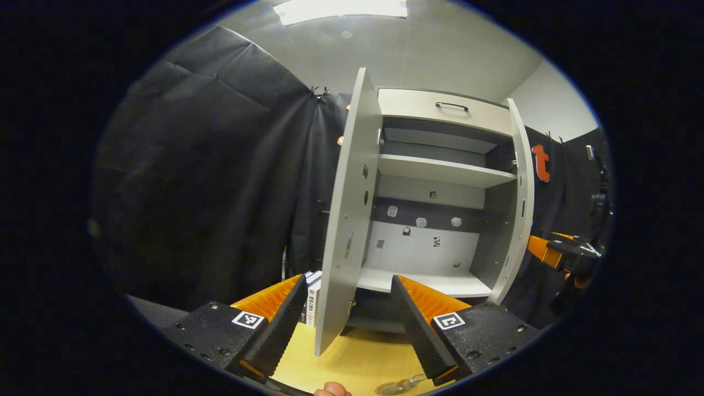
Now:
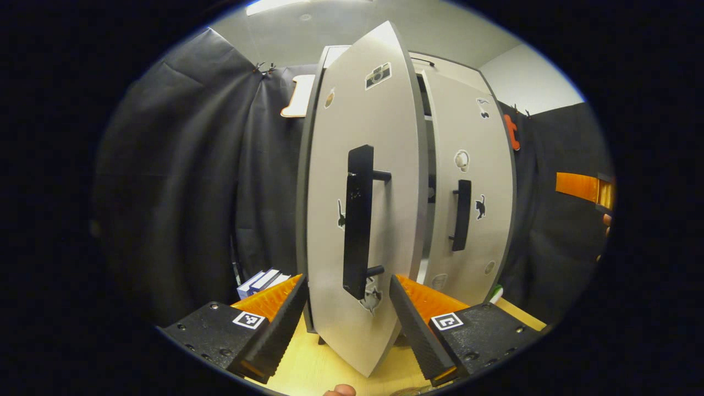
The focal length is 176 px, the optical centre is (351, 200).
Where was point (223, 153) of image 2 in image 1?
[288, 172]
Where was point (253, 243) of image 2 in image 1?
[305, 248]
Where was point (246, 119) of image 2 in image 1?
[306, 142]
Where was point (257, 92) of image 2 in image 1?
[314, 116]
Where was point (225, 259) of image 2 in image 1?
[279, 260]
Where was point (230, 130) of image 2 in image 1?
[293, 152]
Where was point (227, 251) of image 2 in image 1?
[281, 252]
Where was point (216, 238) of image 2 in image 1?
[275, 241]
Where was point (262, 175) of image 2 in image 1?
[319, 193]
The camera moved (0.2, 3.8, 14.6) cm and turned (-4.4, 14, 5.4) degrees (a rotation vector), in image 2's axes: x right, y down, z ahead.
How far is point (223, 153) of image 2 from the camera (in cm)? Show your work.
Same point in image 1: (288, 172)
Lens distortion: too large to triangulate
Depth by eye ≈ 53.3 cm
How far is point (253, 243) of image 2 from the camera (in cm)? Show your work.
Same point in image 1: (305, 248)
Lens distortion: too large to triangulate
Depth by eye ≈ 66.1 cm
